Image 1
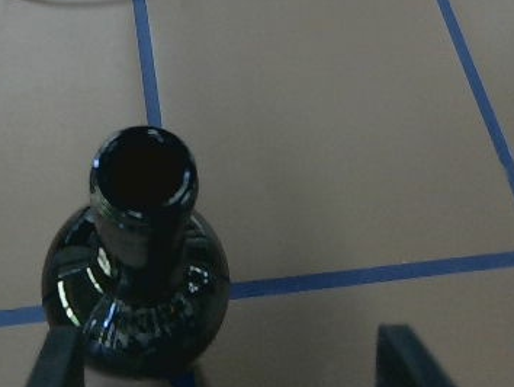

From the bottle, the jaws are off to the right as seen in the photo.
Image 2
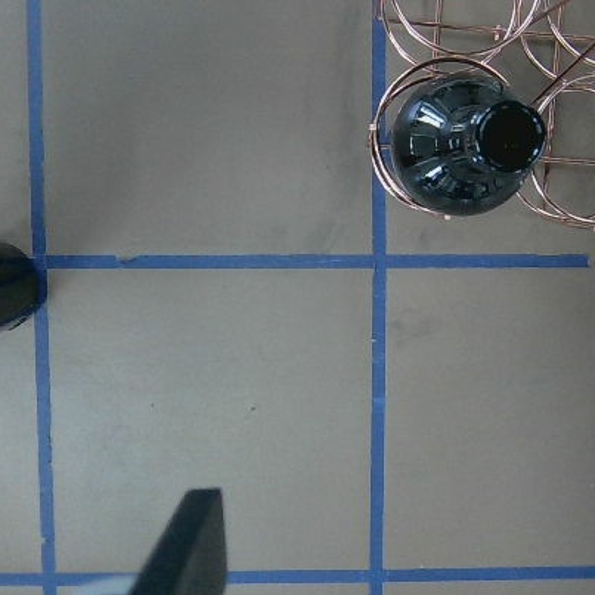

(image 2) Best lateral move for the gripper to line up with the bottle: right.
